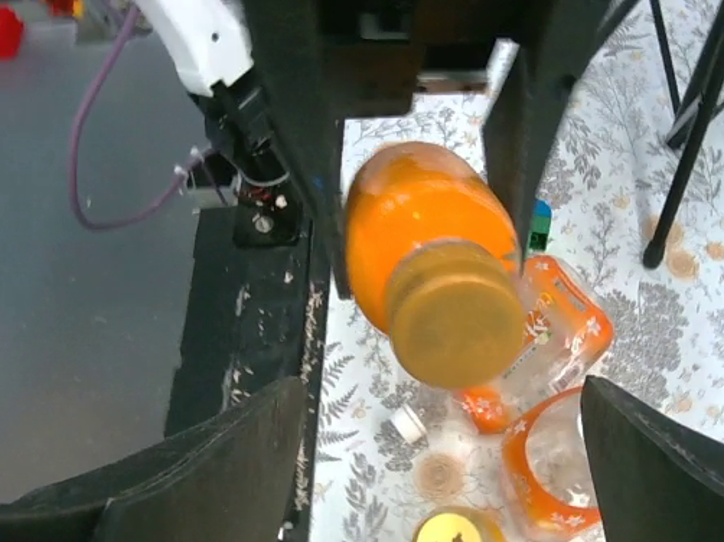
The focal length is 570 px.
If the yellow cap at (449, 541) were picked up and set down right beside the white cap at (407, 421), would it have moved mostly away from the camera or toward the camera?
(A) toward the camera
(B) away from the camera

(B) away from the camera

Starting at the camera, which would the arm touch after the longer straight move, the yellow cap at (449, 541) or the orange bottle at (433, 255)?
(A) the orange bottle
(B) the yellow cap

(B) the yellow cap

